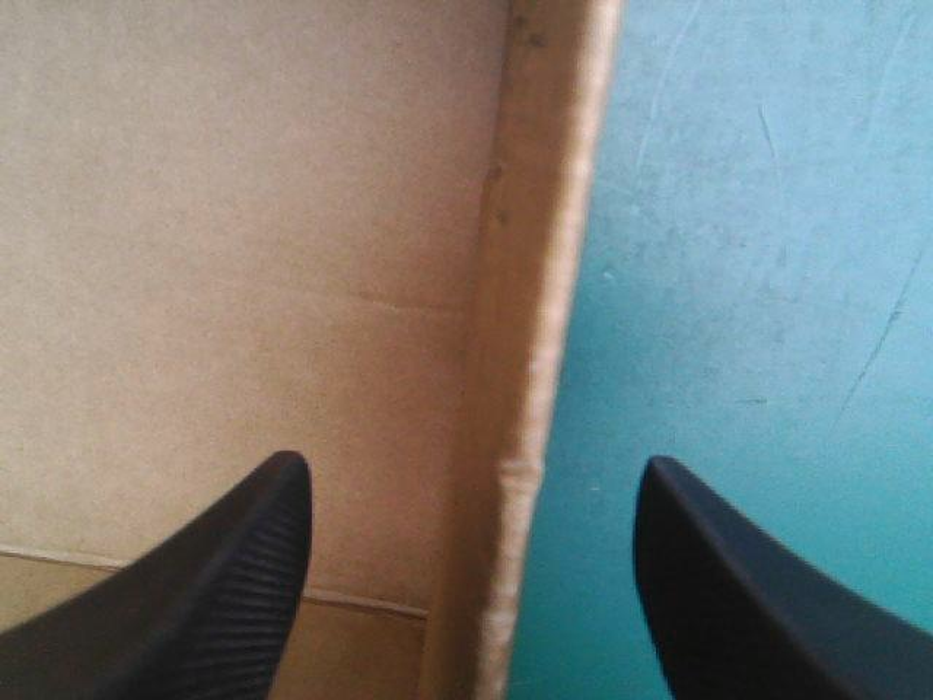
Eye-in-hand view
To line up with the teal-green cover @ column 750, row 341, the gripper must shift right.
The along-axis distance from the fingertips to the teal-green cover works out to 5.8 centimetres.
